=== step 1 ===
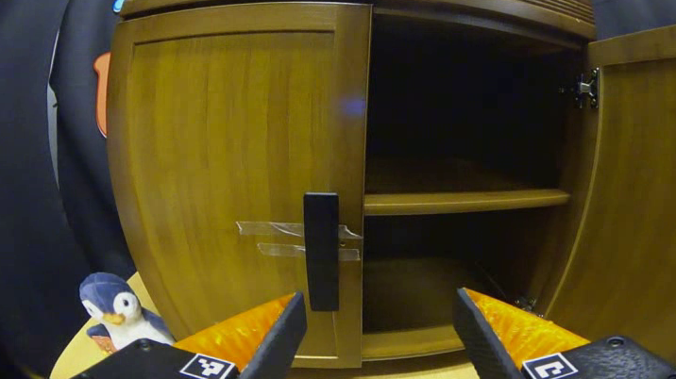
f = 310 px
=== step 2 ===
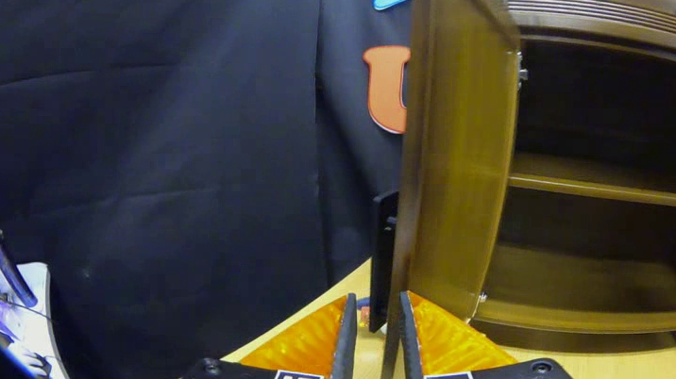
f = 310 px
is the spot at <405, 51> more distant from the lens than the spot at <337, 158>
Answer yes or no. no
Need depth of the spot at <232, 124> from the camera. approximately 70.5 cm
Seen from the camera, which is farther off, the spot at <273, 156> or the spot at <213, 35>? the spot at <273, 156>
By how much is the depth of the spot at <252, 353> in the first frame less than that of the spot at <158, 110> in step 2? 48.0 cm
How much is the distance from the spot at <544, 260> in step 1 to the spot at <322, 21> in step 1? approximately 46.4 cm
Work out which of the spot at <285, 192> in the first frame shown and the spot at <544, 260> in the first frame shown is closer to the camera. the spot at <285, 192> in the first frame shown
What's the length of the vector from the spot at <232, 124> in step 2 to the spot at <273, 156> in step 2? approximately 15.5 cm
